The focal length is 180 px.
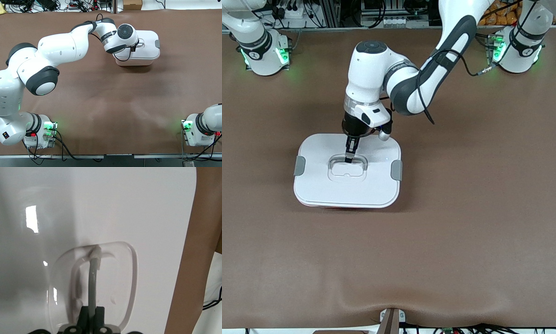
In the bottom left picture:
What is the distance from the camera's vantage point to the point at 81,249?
17.0 centimetres

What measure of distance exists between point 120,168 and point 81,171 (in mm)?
37

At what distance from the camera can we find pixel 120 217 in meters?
0.179

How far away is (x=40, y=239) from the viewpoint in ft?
0.481

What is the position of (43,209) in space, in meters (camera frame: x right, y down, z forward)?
(-0.053, -0.032, 0.140)

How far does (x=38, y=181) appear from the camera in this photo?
0.433 ft

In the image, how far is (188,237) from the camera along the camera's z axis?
1.535 ft

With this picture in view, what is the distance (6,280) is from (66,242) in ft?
0.192

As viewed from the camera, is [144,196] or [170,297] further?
[170,297]

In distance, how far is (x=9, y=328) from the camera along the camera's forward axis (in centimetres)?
15.5

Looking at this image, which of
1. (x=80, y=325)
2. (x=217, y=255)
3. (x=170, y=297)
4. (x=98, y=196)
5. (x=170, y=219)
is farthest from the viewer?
(x=217, y=255)

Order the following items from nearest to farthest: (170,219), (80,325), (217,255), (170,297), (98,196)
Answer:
(80,325) → (98,196) → (170,219) → (170,297) → (217,255)

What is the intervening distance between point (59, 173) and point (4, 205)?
4.7 cm

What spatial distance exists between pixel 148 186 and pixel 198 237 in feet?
1.219

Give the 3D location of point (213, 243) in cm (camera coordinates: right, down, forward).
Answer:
(30.3, -2.0, 54.6)

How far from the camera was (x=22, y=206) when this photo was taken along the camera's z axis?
132 millimetres

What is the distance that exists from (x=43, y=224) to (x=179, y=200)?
145 mm

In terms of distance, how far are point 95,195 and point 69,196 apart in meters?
0.024

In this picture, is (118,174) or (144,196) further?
(144,196)

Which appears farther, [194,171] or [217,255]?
[217,255]

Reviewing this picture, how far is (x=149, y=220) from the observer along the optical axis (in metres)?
0.196

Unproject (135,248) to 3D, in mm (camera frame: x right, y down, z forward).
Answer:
(27, -2, 202)

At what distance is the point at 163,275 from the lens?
234 mm
